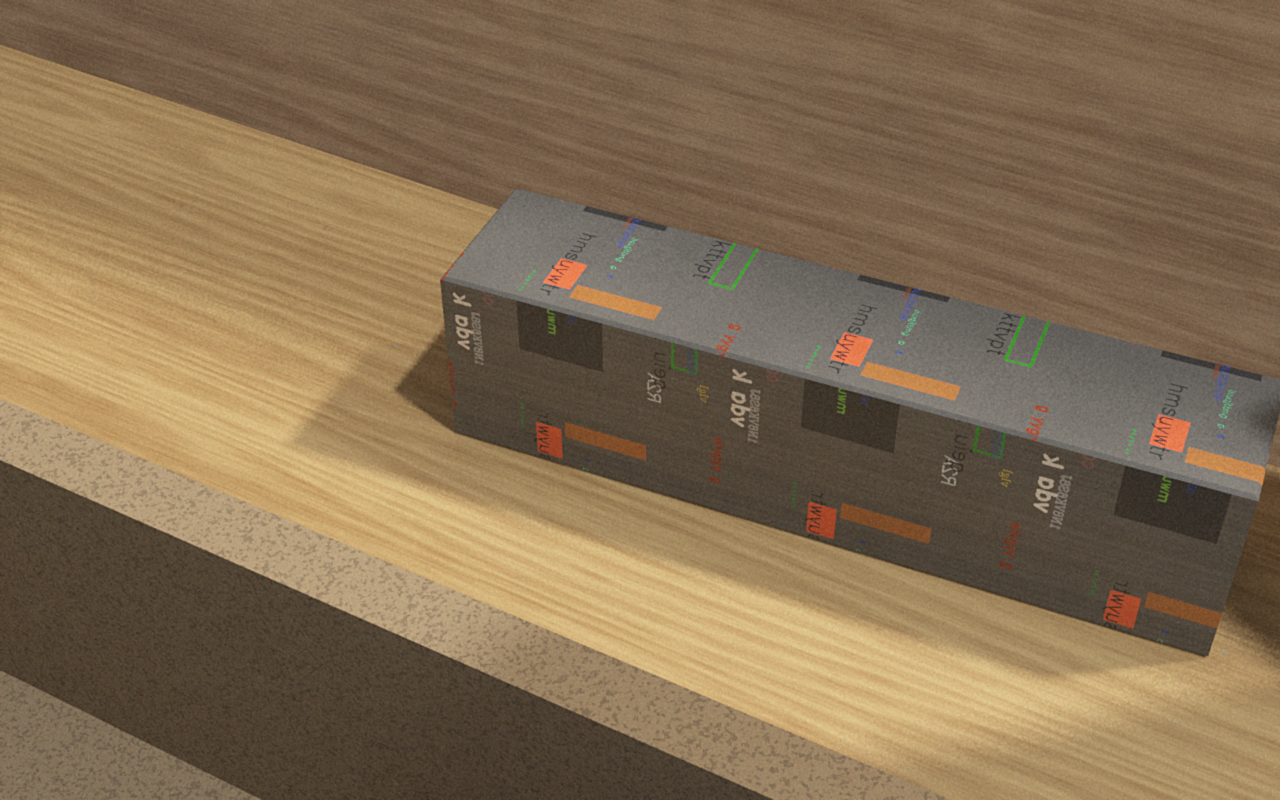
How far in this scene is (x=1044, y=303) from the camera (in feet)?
1.82

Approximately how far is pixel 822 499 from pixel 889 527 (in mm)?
16

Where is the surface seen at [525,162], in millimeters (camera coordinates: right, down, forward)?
(-40, -84, 628)

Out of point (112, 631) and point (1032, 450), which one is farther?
point (1032, 450)

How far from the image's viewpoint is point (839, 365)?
37.7 cm

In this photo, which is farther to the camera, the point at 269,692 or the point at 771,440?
the point at 771,440

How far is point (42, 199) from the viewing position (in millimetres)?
506

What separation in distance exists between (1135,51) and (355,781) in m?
0.30

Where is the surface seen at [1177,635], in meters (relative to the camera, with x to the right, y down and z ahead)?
(0.114, 0.050, 0.378)

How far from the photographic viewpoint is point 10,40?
0.73 meters

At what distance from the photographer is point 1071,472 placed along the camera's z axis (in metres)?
0.36

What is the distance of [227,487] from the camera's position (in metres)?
0.42

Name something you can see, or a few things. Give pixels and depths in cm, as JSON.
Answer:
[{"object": "box", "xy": [864, 413], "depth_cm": 37.4}]

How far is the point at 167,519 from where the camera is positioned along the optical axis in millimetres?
306

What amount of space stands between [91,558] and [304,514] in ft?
0.30

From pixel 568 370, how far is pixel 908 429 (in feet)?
0.26

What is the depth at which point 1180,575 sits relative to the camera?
0.37 metres

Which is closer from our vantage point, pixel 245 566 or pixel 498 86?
pixel 245 566
